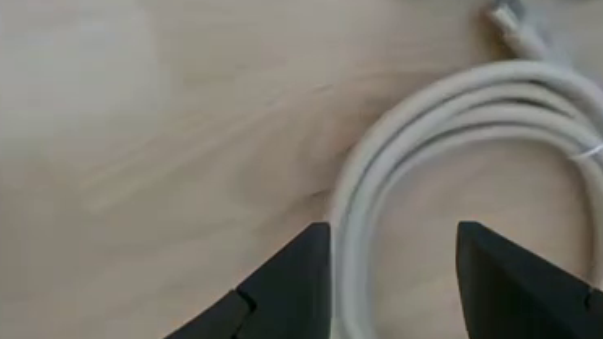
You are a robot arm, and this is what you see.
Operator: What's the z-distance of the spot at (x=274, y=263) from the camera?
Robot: I'd estimate 86 millimetres.
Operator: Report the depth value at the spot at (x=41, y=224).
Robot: Estimated at 177 millimetres.
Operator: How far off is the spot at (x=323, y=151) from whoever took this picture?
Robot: Approximately 187 millimetres.
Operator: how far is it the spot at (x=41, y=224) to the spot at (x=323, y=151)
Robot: I'd say 96 millimetres.
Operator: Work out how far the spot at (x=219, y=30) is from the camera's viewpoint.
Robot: The spot at (x=219, y=30) sits about 174 millimetres away.
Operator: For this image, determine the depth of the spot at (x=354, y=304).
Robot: That's 183 millimetres.
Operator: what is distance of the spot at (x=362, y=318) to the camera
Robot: Maybe 186 millimetres.
